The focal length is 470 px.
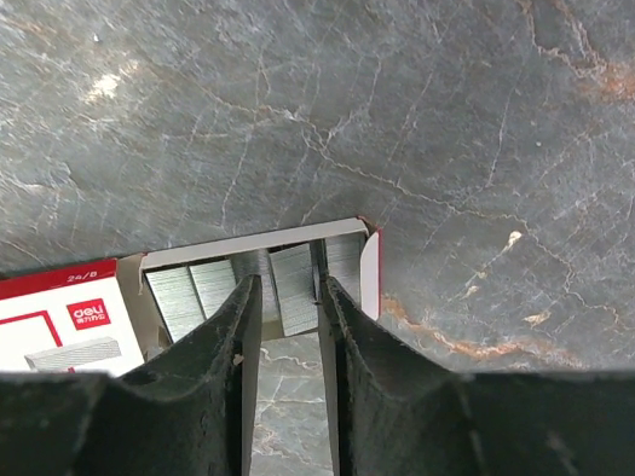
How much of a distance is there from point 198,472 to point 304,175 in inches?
3.52

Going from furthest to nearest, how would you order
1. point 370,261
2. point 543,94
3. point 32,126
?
point 370,261 → point 543,94 → point 32,126

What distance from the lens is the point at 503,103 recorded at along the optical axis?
0.14m

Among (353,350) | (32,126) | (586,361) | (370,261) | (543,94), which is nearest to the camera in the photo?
(353,350)

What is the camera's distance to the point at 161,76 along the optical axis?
113 millimetres

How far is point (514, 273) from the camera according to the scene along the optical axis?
176 millimetres

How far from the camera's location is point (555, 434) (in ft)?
0.11

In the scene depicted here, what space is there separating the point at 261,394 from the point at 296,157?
10.6 cm

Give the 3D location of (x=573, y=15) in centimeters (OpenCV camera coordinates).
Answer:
(6.6, -5.8, 12.4)

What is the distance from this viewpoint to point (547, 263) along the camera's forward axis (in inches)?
6.97

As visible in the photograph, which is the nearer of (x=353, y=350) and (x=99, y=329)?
(x=353, y=350)

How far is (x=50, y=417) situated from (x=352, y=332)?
0.240 feet

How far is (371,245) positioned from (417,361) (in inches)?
2.83

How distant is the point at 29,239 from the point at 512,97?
0.14 meters

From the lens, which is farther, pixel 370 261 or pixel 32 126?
pixel 370 261

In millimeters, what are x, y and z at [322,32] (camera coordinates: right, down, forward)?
(1, -50, 114)

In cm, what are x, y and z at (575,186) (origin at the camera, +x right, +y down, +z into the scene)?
(8.4, -1.7, 15.8)

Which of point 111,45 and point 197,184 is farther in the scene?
point 197,184

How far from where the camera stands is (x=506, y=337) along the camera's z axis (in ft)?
0.65

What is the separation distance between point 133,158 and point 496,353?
6.45 inches

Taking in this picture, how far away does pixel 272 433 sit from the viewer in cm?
21.0

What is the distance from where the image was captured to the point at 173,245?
142 millimetres

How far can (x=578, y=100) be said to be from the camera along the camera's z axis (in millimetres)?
139
